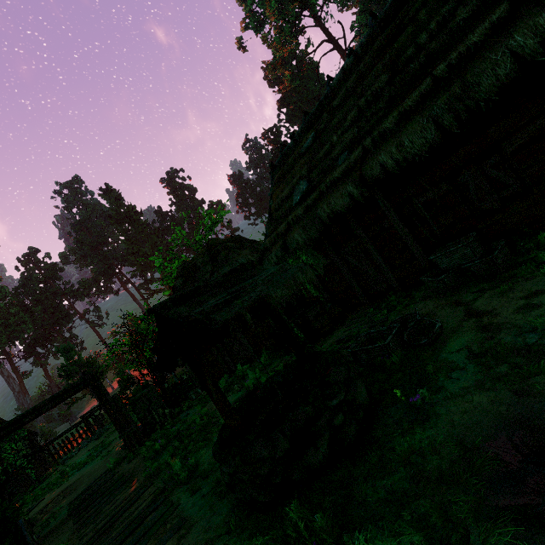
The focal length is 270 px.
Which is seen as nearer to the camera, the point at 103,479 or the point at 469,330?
the point at 469,330

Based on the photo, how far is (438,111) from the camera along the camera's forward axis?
18.7 ft

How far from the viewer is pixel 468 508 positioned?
2.03m

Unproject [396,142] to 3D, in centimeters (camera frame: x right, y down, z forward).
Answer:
(298, -312, 654)

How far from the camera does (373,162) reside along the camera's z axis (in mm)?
7098

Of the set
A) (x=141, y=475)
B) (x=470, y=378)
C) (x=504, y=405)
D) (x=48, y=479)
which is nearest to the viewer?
(x=504, y=405)

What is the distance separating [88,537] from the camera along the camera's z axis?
6.10 m

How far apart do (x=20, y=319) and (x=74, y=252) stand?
16351mm

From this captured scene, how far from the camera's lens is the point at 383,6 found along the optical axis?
31.8 meters

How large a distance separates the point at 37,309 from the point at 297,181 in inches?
2097

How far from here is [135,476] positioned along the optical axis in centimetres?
801

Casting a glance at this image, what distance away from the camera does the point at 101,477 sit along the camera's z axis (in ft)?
33.5

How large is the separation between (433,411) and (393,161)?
5.70 metres

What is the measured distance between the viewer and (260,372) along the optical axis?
956cm

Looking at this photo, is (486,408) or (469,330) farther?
(469,330)

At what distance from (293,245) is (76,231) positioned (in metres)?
58.9

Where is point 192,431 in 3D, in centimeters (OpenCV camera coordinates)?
(-232, 458, 786)

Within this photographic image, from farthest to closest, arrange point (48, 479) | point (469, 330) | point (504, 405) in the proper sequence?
1. point (48, 479)
2. point (469, 330)
3. point (504, 405)

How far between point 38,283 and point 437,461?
6428cm

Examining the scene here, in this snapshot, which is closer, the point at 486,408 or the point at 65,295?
the point at 486,408

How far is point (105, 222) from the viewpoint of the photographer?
62.0 meters

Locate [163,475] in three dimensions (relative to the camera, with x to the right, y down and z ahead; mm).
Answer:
(-2728, 5063, 6793)

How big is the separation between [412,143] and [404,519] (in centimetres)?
676
